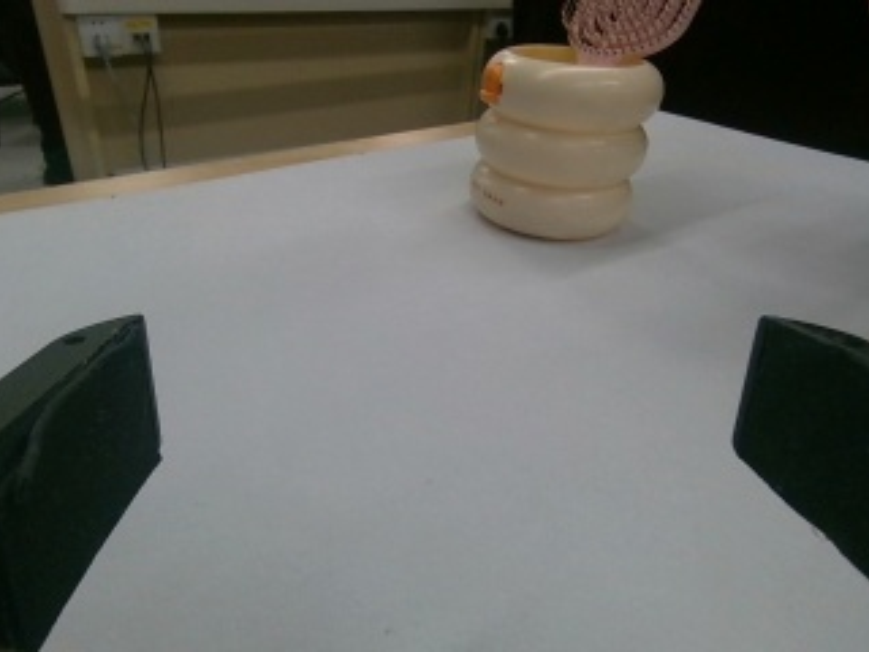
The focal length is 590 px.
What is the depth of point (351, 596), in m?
0.159
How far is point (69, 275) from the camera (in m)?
0.297
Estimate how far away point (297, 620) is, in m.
0.153
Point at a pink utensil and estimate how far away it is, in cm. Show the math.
Location: (620, 31)
Opposite edges: (568, 32), (680, 32)
Size in pixels = 680 - 568 = 112 px
True size ≈ 5.9 cm
Distance from the camera = focal length · true size / size in pixels = 590 · 5.9 / 112 = 31.1 cm
